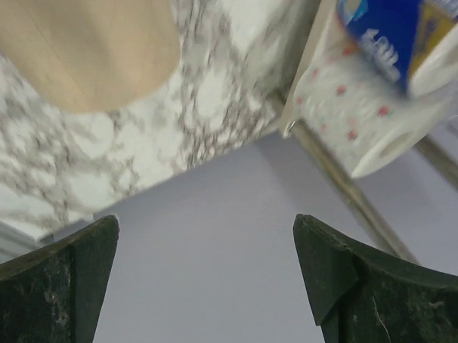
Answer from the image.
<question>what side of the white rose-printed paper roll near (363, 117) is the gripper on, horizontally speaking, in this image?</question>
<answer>left</answer>
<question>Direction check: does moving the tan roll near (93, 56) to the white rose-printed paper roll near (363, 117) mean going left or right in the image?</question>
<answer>right</answer>
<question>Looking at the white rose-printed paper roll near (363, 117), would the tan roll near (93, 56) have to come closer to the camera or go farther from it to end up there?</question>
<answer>farther</answer>
